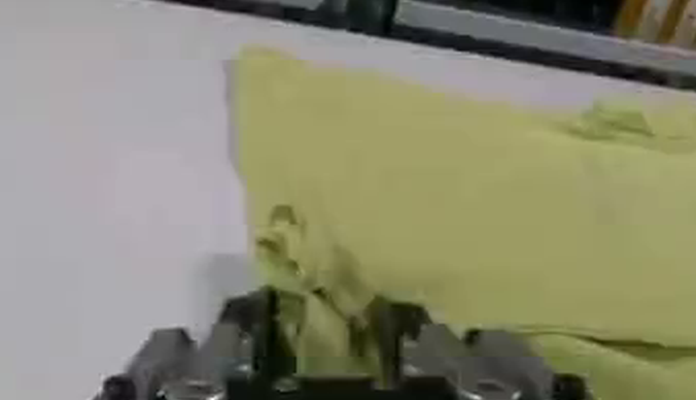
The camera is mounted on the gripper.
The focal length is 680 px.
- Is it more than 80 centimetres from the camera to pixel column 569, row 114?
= no
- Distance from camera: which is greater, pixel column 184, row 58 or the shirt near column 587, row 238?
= pixel column 184, row 58
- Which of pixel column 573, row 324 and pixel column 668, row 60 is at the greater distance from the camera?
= pixel column 668, row 60
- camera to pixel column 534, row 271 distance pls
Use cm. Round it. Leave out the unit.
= 31
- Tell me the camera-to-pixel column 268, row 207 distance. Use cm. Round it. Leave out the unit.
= 29
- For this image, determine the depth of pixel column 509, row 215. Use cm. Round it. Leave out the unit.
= 35
